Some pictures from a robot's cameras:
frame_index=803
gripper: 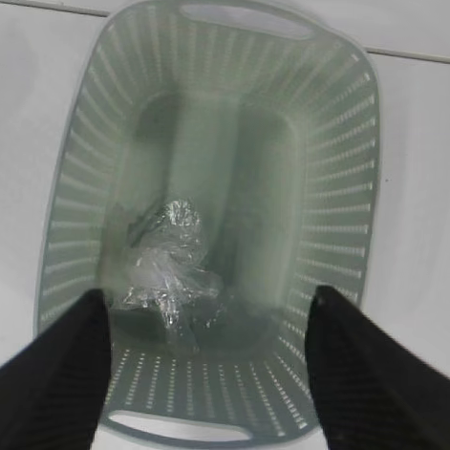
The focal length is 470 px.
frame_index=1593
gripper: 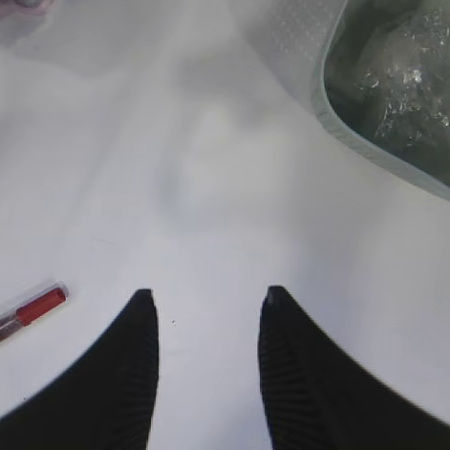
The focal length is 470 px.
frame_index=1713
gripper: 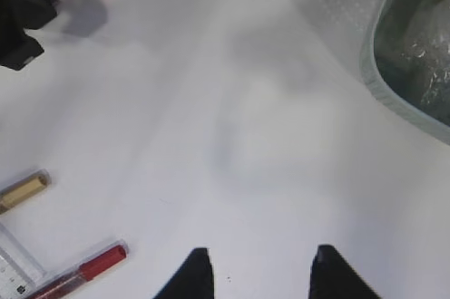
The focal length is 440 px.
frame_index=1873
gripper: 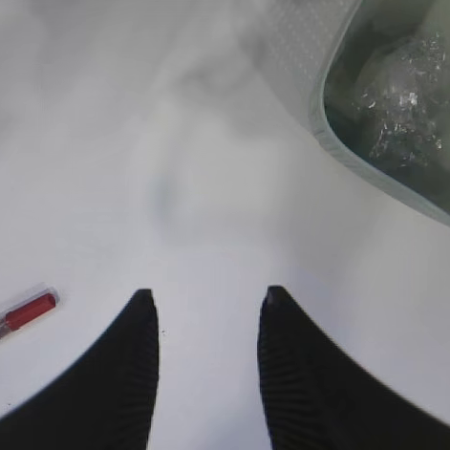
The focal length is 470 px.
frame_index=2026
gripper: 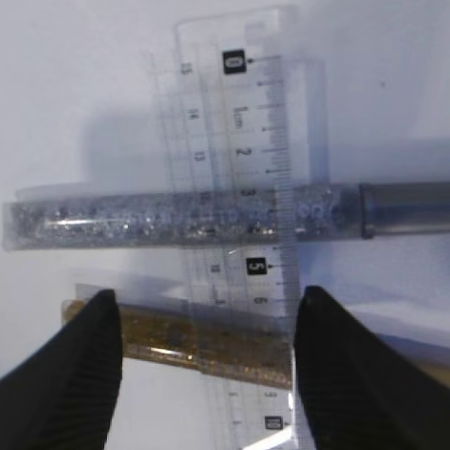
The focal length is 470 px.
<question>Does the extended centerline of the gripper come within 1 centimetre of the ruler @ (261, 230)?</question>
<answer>No</answer>
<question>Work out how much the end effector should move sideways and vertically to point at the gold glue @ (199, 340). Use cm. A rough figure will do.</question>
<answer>Left by 0 centimetres, down by 2 centimetres</answer>
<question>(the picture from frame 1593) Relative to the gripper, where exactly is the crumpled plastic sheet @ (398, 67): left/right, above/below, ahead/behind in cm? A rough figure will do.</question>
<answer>Right by 12 centimetres, up by 3 centimetres, forward by 20 centimetres</answer>
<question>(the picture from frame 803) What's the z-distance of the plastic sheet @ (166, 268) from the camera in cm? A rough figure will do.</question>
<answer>27 centimetres</answer>
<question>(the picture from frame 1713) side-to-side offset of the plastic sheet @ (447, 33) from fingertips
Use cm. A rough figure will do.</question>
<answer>Right by 13 centimetres</answer>
